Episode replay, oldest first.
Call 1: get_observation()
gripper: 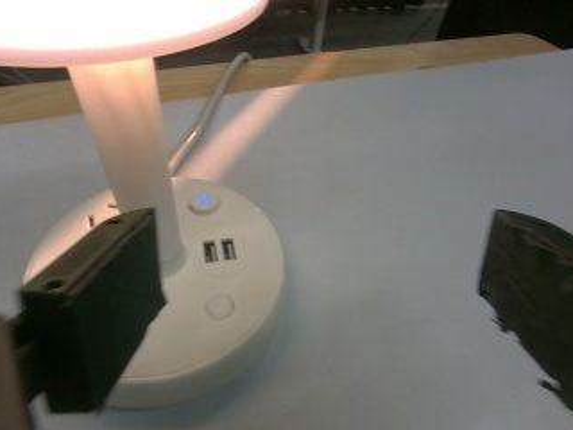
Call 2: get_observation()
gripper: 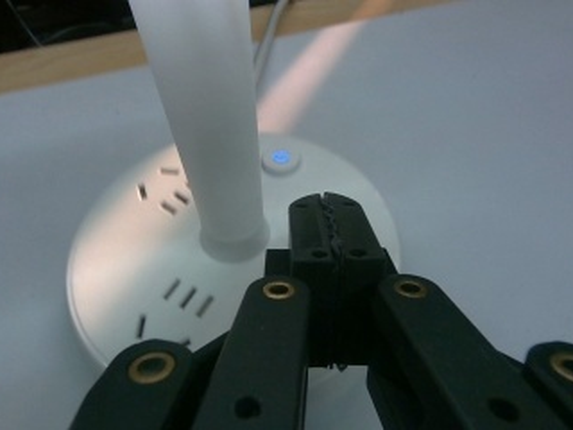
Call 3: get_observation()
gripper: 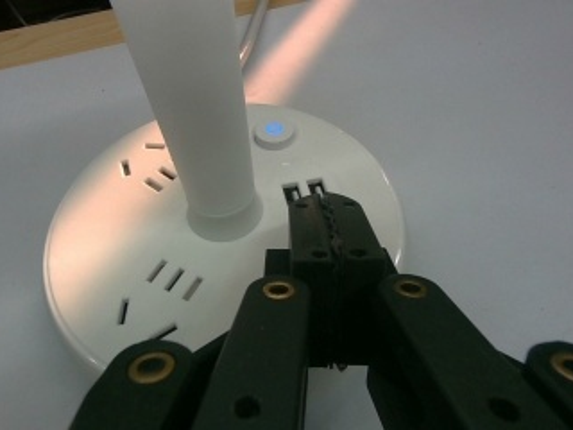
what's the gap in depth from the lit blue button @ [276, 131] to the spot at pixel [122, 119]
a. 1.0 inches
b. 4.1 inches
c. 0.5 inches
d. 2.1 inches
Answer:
d. 2.1 inches
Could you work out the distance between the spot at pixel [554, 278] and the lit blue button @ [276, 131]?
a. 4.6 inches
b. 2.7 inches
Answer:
a. 4.6 inches
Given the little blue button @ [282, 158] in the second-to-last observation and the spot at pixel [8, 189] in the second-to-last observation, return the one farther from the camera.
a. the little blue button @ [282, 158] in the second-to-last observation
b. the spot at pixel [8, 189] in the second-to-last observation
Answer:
b. the spot at pixel [8, 189] in the second-to-last observation
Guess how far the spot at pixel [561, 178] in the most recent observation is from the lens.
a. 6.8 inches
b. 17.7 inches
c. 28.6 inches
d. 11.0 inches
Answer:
a. 6.8 inches
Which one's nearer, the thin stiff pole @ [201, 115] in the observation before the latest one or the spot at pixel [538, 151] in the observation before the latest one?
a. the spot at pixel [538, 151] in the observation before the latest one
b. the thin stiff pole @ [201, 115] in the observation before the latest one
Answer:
b. the thin stiff pole @ [201, 115] in the observation before the latest one
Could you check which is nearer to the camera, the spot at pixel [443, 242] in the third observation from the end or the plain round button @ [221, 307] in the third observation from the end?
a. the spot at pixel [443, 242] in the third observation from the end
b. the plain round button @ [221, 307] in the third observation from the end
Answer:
b. the plain round button @ [221, 307] in the third observation from the end
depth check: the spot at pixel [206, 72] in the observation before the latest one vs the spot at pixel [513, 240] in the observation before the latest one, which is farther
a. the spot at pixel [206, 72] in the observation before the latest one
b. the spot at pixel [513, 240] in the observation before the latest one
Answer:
b. the spot at pixel [513, 240] in the observation before the latest one
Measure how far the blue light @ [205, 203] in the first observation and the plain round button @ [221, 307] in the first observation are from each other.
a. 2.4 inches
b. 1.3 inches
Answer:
a. 2.4 inches
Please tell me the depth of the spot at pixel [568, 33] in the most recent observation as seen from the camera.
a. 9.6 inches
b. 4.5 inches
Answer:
a. 9.6 inches
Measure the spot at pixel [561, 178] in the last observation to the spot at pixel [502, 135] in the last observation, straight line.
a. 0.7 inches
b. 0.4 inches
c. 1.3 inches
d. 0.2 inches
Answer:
c. 1.3 inches
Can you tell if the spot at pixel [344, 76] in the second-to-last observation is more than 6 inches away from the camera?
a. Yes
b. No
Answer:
a. Yes
